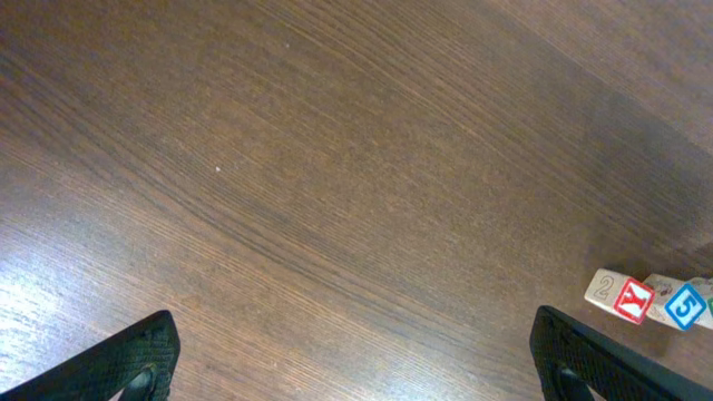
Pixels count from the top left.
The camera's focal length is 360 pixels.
**Which would the camera see as farther away: point 608,27 or point 28,309?**
Point 608,27.

**Distance from camera to point 646,331: does it exceed 190 mm?**
Yes.

**I need the actual distance from point 470,358 to point 509,48, not the on-screen one. Give it in mm.**
261 mm.

**Work out whether point 509,48 or point 93,26 is the more distant one.**
Point 509,48.

**How far from the camera would you say point 470,358 is (mm)?**
303 mm.

**Estimate how far from the lens point 93,297 is. Give it in mm.**
264 mm.

